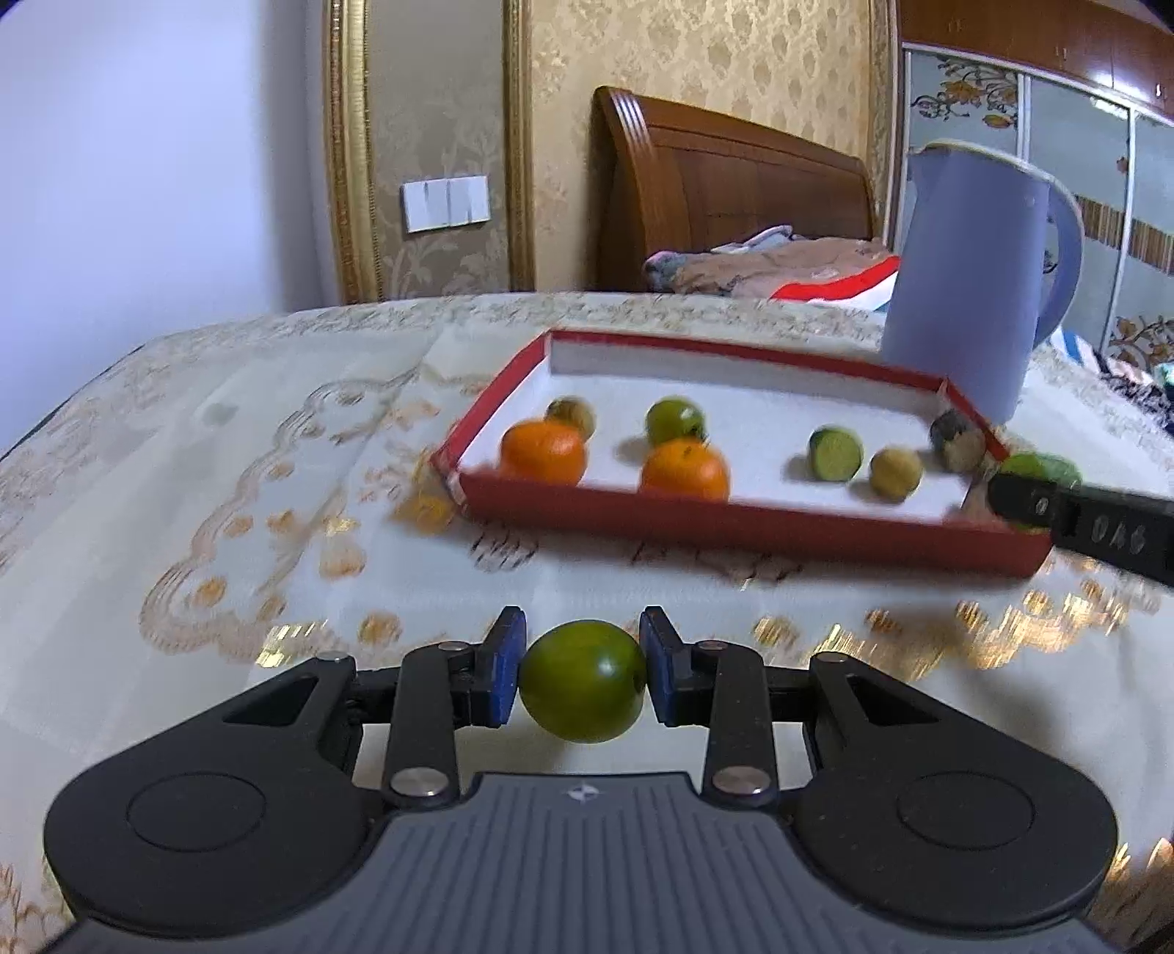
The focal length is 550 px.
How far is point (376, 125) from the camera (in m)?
0.710
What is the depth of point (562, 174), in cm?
106.0
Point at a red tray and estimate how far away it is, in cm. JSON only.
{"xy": [764, 398], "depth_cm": 38.0}
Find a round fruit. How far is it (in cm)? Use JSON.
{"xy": [580, 680], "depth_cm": 12.3}
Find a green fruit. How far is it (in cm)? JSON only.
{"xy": [670, 419], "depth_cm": 30.0}
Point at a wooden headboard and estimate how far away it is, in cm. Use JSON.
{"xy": [698, 180], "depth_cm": 123.1}
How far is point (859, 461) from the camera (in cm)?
28.6
